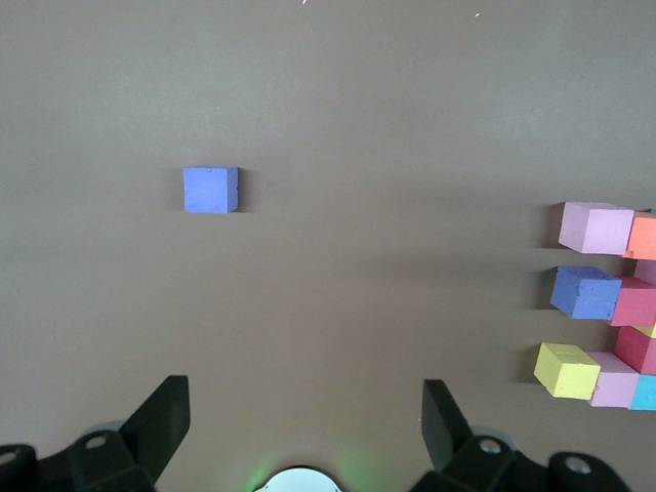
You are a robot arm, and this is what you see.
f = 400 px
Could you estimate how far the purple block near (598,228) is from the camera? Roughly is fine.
about 530 mm

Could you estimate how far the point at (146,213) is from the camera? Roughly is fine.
about 594 mm

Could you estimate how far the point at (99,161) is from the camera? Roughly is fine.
about 574 mm

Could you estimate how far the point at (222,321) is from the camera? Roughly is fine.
about 638 mm

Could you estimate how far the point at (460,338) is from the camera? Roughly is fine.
about 641 mm

